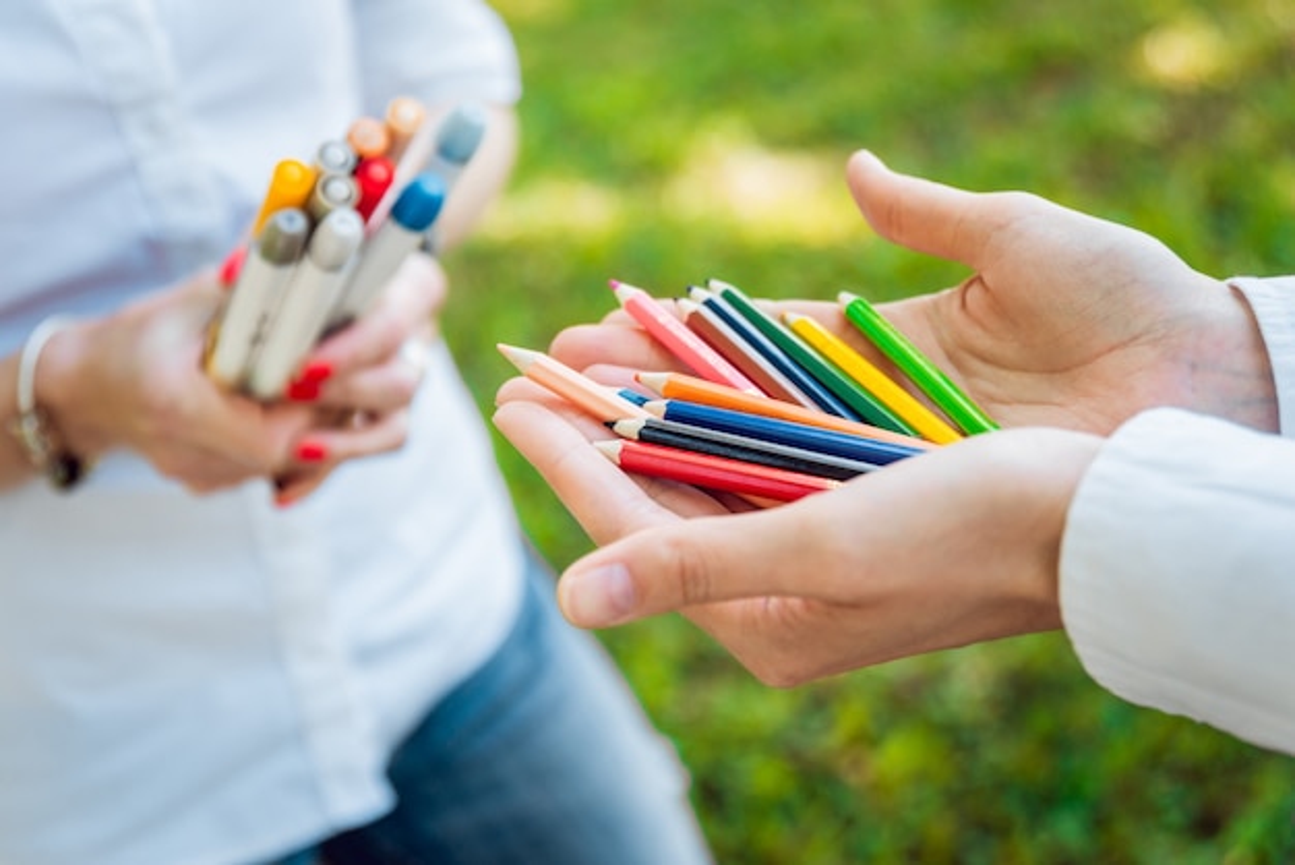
the red pencil at pixel (712, 470) depth estimate (mm) = 634
distance camera to the felt tip marker at pixel (307, 301) (mm) = 643
the colored pencil at pixel (764, 406) depth (from camera) (mm) = 665
the blue pencil at pixel (782, 431) distance from lens (mm) = 649
distance the colored pencil at pixel (764, 406) to the red pencil at pixel (712, 470) (mm) = 40
point (216, 708) to the felt tip marker at pixel (307, 301) straight line (mm) = 167
